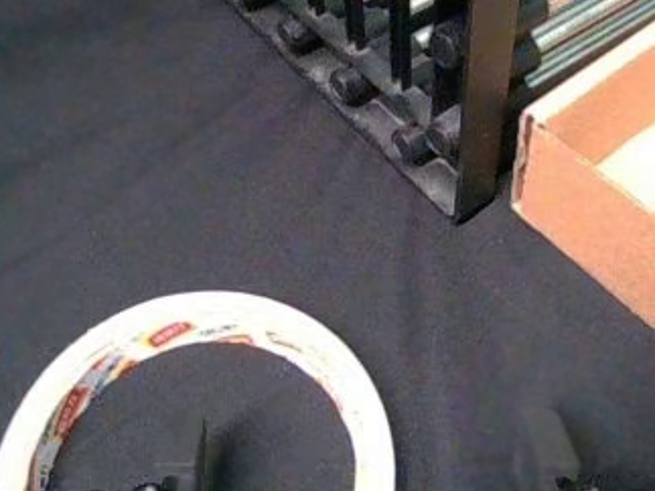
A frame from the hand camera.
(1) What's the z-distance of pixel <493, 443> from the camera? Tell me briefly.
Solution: Maybe 189mm.
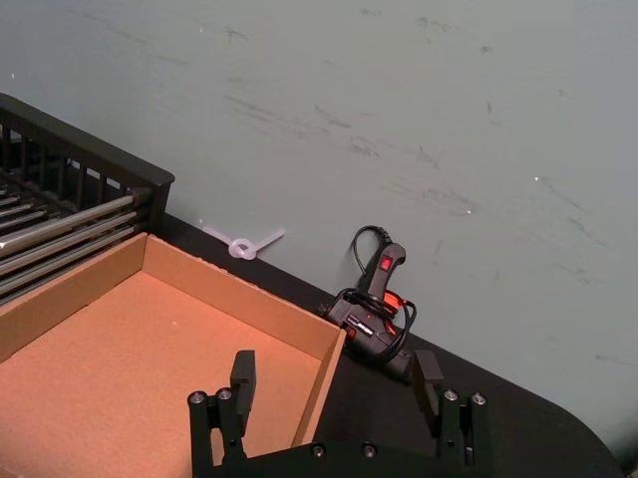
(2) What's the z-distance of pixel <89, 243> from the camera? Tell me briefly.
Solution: Maybe 298mm.
